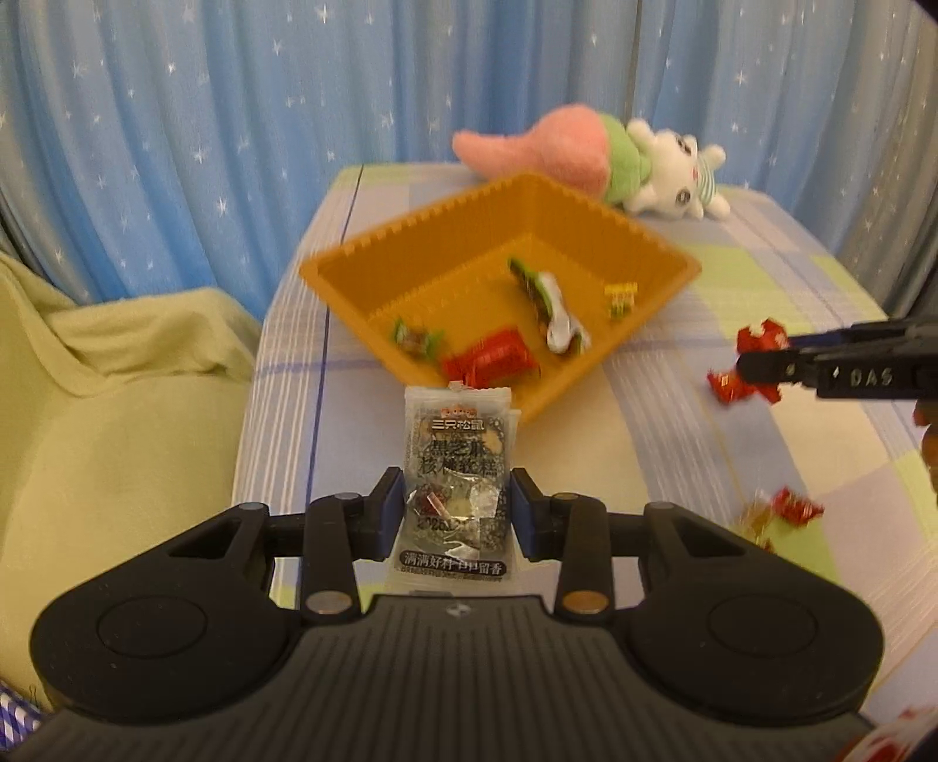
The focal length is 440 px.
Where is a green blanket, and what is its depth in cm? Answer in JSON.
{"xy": [118, 411], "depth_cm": 71.3}
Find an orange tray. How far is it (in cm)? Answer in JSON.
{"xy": [528, 194], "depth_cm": 42.8}
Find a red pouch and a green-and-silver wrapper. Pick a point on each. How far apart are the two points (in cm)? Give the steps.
Red pouch: pixel (490, 364), depth ≈ 30.4 cm
Green-and-silver wrapper: pixel (551, 305), depth ≈ 34.8 cm
Difference across the image ≈ 7.2 cm
Depth difference = 34.8 - 30.4 = 4.4 cm
Straight-line distance = sqrt(difference across the image^2 + depth difference^2) = sqrt(7.2^2 + 4.4^2) = 8.4 cm
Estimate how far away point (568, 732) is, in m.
0.036
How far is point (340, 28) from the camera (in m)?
0.498
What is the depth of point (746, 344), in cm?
21.8
